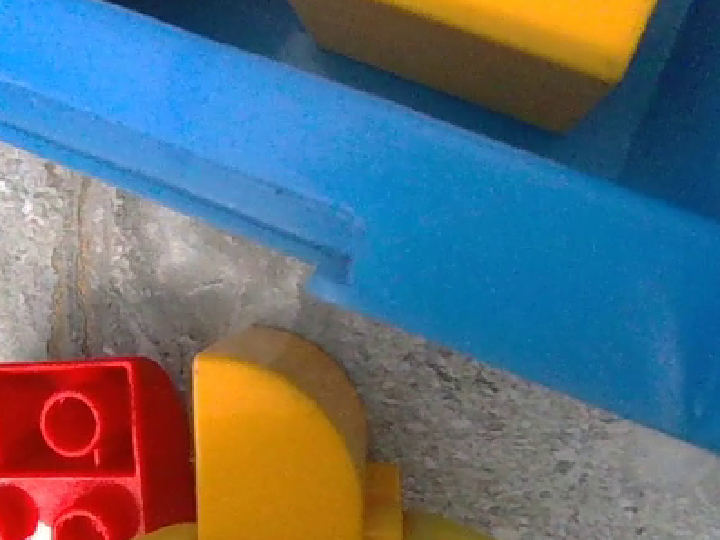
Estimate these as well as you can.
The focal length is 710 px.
* **more distant: the surface at column 697, row 531 or the yellow brick @ column 269, row 470:** The surface at column 697, row 531.
* **lens-to-surface at column 95, row 223 distance:** 11.3 cm.
* **the surface at column 340, row 205 depth:** 5.7 cm.
* **viewer distance to the surface at column 325, row 526:** 7.8 cm.
* **depth to the surface at column 100, row 299:** 11.3 cm.
* **the surface at column 630, row 482 camera depth:** 10.6 cm.
